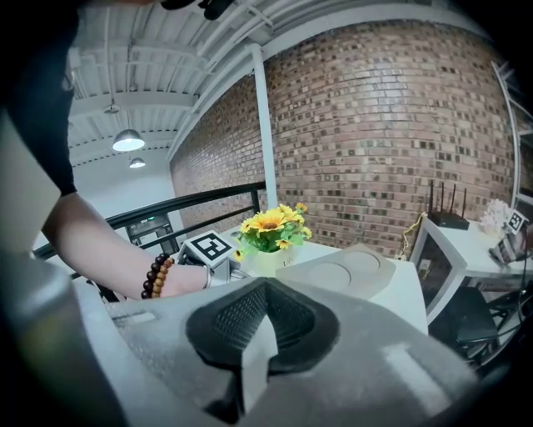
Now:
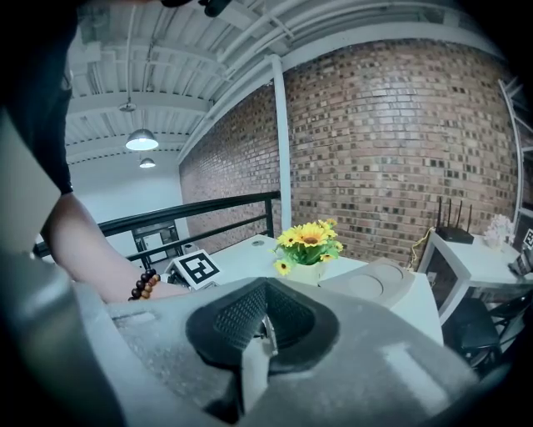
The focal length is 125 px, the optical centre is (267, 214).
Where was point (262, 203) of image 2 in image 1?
[249, 194]
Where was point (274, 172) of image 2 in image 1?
[259, 162]
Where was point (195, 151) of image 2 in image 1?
[183, 147]
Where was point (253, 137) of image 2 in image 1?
[237, 128]
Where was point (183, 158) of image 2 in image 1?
[173, 154]
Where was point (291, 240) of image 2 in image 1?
[247, 226]
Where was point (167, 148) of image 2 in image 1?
[157, 146]
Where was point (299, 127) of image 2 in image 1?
[281, 114]
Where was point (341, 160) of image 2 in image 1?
[325, 146]
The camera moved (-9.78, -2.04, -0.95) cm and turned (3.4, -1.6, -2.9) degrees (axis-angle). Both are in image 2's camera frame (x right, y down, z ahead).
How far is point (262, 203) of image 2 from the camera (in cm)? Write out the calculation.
Match in image 1: (249, 194)
Lens distortion: small
With the camera's turn undone = (249, 194) rotated by (-3.4, 1.6, 2.9) degrees = (254, 201)
Disparity in x = 254 - 262 = -8 px, too small to triangulate
Depth ≈ 159.7 cm
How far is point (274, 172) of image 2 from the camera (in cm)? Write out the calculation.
Match in image 1: (259, 162)
Lens distortion: small
With the camera's turn undone = (259, 162) rotated by (-3.4, 1.6, 2.9) degrees = (265, 170)
Disparity in x = 265 - 274 = -9 px, too small to triangulate
Depth ≈ 136.8 cm
